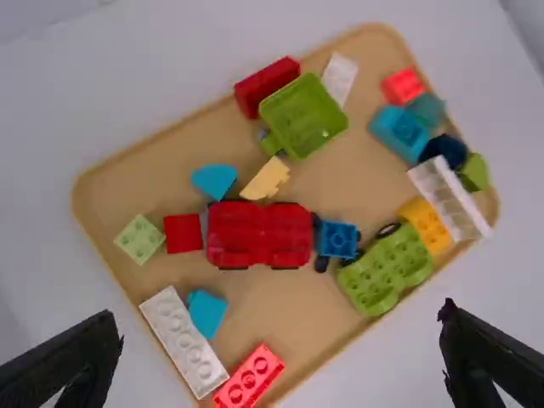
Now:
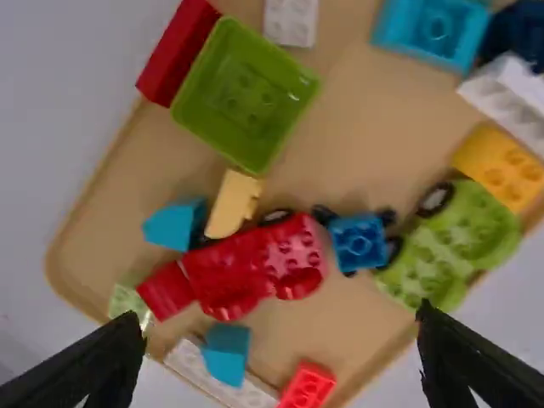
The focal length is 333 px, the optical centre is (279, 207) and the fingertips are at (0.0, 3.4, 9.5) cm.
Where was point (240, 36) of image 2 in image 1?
[312, 86]
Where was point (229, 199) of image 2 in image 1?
[265, 176]
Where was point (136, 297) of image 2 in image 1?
[153, 230]
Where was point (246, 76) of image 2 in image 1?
[303, 111]
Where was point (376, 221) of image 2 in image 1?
[354, 226]
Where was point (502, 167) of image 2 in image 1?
[427, 221]
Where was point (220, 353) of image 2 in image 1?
[207, 299]
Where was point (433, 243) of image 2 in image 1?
[382, 257]
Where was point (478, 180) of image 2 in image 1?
[413, 224]
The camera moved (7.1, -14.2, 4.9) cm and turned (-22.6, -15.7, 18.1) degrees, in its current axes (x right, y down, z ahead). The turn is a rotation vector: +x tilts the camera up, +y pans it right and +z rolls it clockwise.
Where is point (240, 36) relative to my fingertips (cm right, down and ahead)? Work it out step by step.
Same point in image 1: (312, 86)
Lens distortion: small
Corrected for the turn = (312, 86) rotated by (22.6, 15.7, -18.1) degrees = (352, -136)
Disparity in y = -136 − 36 = -172 px
Pixels from centre = -136 − 207 = -343 px
Depth = (focal length × move down − pixels from centre × move ahead) / disparity = (333 × (-14.2) − (-343) × 4.9) / (-172) = (-4728.6 − (-1680.7)) / (-172) = -3047.9 / (-172) = 17.7 cm
Right of the camera = (x − centre x) × depth / focal length = (240 − 279) × 17.7 / 333 = -2.1 cm
Down from the camera = (y − centre y) × depth / focal length = (36 − 207) × 17.7 / 333 = -9.1 cm
Offset = (right, down, depth) − fingertips = (-2.1, -9.1, 17.7) − (0.0, 3.4, 9.5) = (-2.1, -12.5, 8.2) cm
Between the fingers? no
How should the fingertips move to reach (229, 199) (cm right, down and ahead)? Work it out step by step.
Same point in image 1: (265, 176)
Lens distortion: small
Corrected for the turn = (265, 176) rotated by (22.6, 15.7, -18.1) degrees = (328, 21)
Disparity in y = 21 − 199 = -178 px
Pixels from centre = 21 − 207 = -186 px
Depth = (focal length × move down − pixels from centre × move ahead) / disparity = (333 × (-14.2) − (-186) × 4.9) / (-178) = (-4728.6 − (-911.4)) / (-178) = -3817.2 / (-178) = 21.4 cm
Right of the camera = (x − centre x) × depth / focal length = (229 − 279) × 21.4 / 333 = -3.2 cm
Down from the camera = (y − centre y) × depth / focal length = (199 − 207) × 21.4 / 333 = -0.5 cm
Offset = (right, down, depth) − fingertips = (-3.2, -0.5, 21.4) − (0.0, 3.4, 9.5) = (-3.2, -3.9, 11.9) cm
Between the fingers? no
